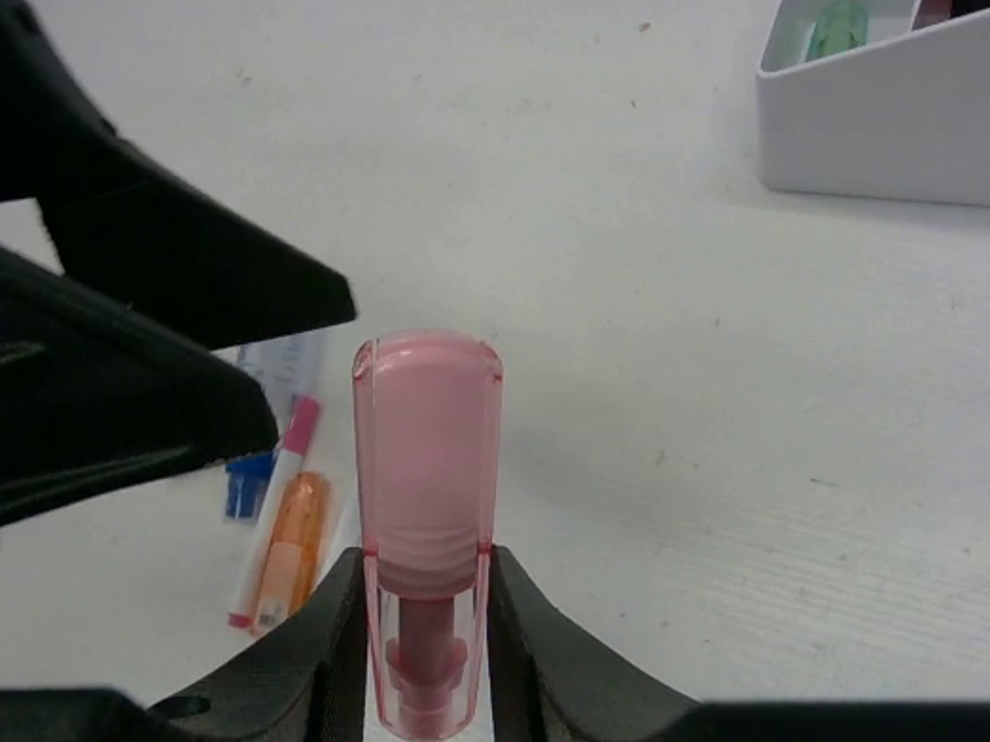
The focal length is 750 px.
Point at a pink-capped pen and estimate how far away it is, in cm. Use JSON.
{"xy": [428, 383], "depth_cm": 13.1}
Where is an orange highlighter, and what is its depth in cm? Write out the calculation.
Location: (290, 570)
Edge pixels: (270, 550), (317, 561)
Apparent size = √((317 − 270)² + (561 − 550)²) = 48 px
Real size ≈ 2.4 cm
Distance = focal length × real size / apparent size = 750 × 2.4 / 48 = 37.5 cm
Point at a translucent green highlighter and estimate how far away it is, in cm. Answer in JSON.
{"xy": [841, 31], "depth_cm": 32.1}
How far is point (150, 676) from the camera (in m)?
0.39
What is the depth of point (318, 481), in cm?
37.4
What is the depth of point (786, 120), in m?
0.28
